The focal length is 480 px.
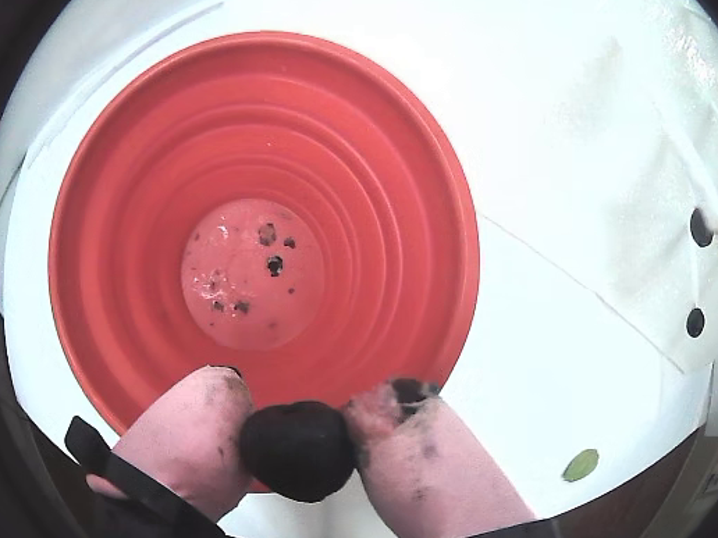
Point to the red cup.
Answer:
(365, 173)

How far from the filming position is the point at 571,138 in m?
0.167

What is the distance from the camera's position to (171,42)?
6.00 inches

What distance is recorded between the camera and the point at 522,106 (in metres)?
0.166

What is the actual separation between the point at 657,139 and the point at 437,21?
81mm

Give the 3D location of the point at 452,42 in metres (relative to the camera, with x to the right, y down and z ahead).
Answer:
(0.030, -0.074, 0.165)

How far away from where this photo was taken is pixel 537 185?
0.535 ft

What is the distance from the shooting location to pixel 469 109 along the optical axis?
0.163m

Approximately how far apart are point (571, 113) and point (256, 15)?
10.7 cm

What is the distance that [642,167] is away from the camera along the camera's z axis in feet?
0.550

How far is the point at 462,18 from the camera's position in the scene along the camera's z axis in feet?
0.548

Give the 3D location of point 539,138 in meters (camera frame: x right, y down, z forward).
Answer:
(0.058, -0.042, 0.165)

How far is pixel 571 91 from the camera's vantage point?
0.169 meters
